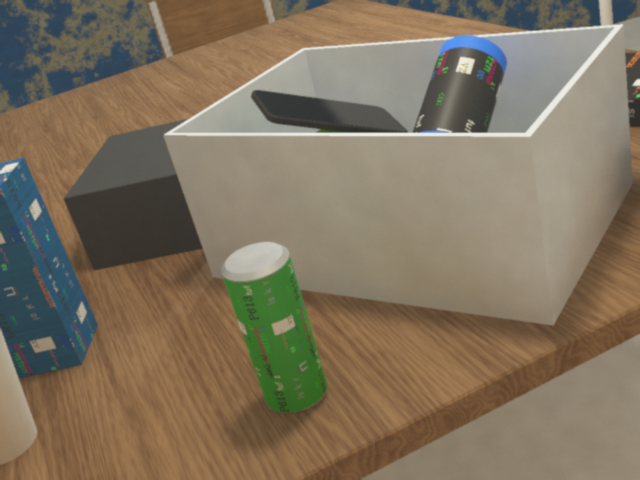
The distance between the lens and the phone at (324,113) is 811 mm.
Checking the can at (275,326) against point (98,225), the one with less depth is the can at (275,326).
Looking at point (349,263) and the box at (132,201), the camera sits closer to point (349,263).
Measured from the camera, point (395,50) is 897 mm away.
